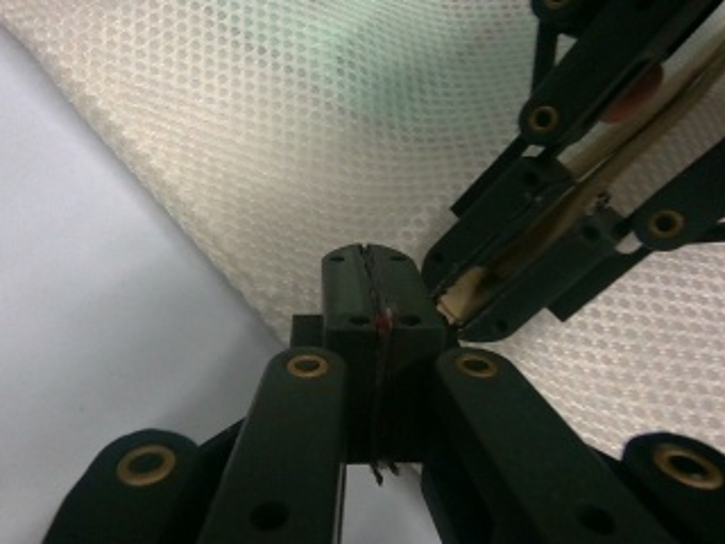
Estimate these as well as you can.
1. Please tell me whether the surface at 558,420 or the surface at 653,323 is farther from the camera.
The surface at 653,323.
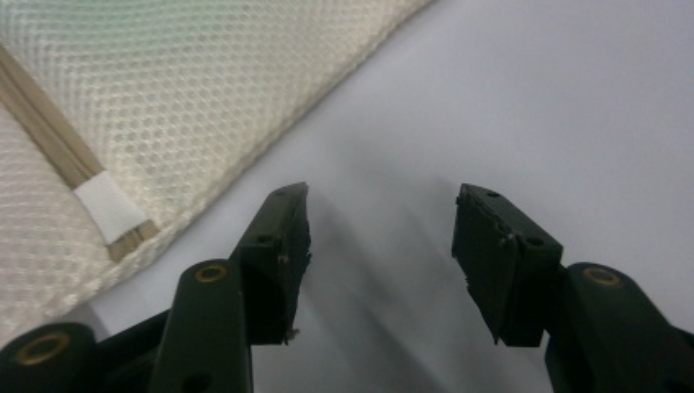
2. Please tell me whether the surface at 529,115 or the surface at 514,289 is farther from the camera.
The surface at 529,115.
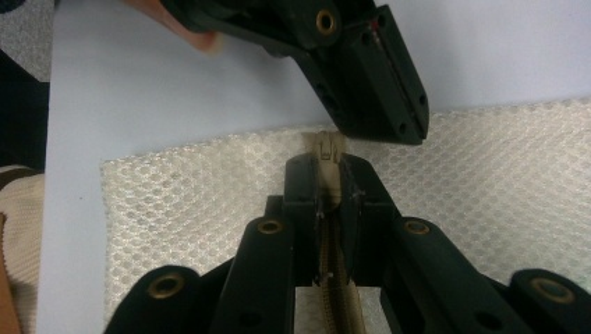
3. Please tell me whether the surface at 322,195 or the surface at 239,81 is farther from the camera.
The surface at 239,81.
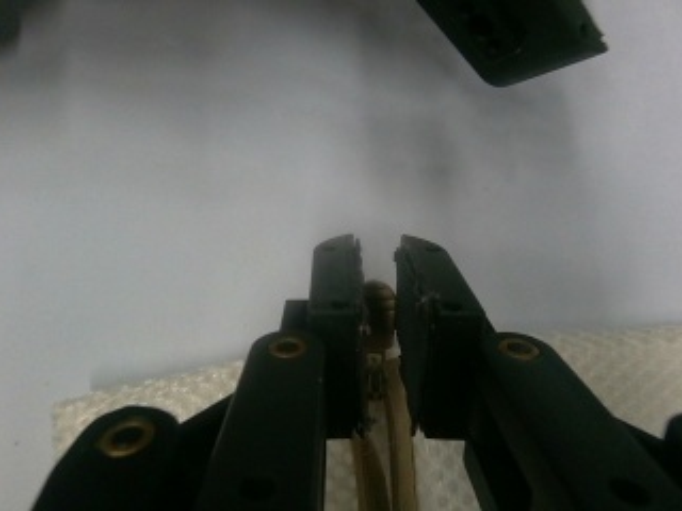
4. Please tell me whether the surface at 143,22 or the surface at 35,301 is farther from the camera.
The surface at 143,22.
